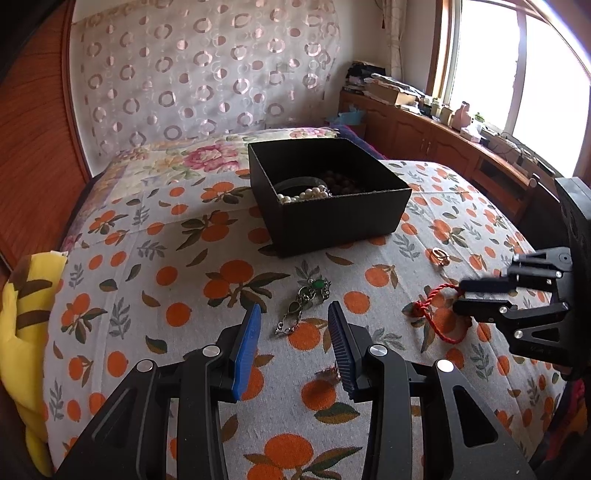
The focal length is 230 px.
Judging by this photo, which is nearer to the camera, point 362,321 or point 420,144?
point 362,321

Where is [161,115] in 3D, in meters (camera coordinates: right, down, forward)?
(-1.113, -1.129, 1.400)

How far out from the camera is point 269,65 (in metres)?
1.45

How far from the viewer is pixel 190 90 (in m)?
1.36

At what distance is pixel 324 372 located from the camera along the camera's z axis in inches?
5.08

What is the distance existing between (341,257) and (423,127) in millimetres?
1531

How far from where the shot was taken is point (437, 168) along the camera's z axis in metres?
0.38

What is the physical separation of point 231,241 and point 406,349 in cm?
17.3

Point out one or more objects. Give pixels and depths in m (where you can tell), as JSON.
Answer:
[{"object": "orange-print cloth", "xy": [155, 259], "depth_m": 0.182}, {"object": "green pendant chain", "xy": [305, 301]}]

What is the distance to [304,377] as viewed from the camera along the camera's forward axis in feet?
0.42

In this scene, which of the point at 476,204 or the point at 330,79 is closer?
the point at 476,204

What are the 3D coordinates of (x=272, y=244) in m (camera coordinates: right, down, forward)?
(-0.021, -0.006, 0.204)

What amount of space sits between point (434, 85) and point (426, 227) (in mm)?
1987

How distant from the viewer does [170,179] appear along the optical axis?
79.9 cm

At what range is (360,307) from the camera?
0.538ft

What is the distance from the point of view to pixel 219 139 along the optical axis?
1.11 m

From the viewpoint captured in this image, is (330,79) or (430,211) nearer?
(430,211)

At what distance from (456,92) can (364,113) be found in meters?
0.90
